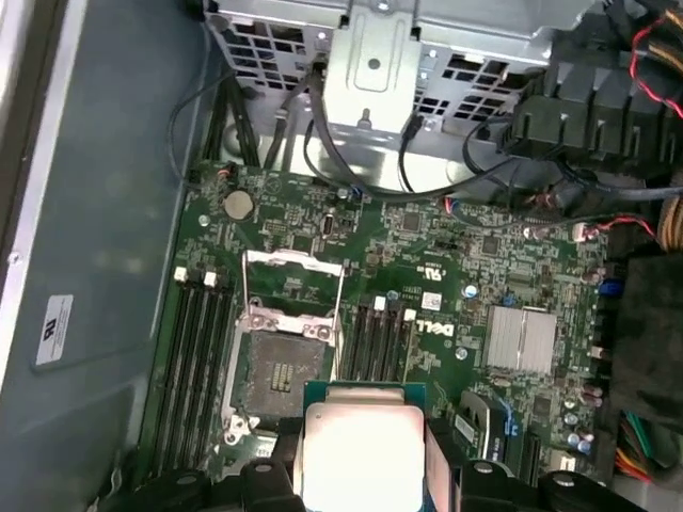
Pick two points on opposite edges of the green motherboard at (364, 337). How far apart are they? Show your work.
Actual span ≈ 30.2 cm
Opposite edges: (161, 321), (589, 356)
Span in pixels = √((589 − 161)² + (356 − 321)²) = 429 px
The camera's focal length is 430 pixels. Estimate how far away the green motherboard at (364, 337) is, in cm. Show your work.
Distance from the camera = focal length × actual span ÷ span in pixels = 430 × 30.2 ÷ 429 = 30.3 cm
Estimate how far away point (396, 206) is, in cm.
30.4
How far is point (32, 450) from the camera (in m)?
0.186
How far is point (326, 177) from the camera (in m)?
0.303
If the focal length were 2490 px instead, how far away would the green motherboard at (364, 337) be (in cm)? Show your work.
Distance from the camera = focal length × actual span ÷ span in pixels = 2490 × 30.2 ÷ 429 = 175.3 cm
